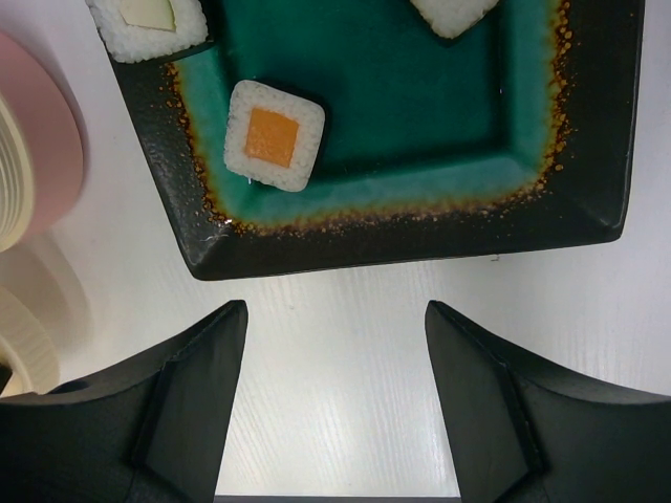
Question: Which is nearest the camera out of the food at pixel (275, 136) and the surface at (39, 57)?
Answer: The food at pixel (275, 136)

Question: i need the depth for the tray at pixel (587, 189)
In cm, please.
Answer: 16.8 centimeters

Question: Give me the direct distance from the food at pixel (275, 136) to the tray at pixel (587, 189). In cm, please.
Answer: 13.1 centimeters

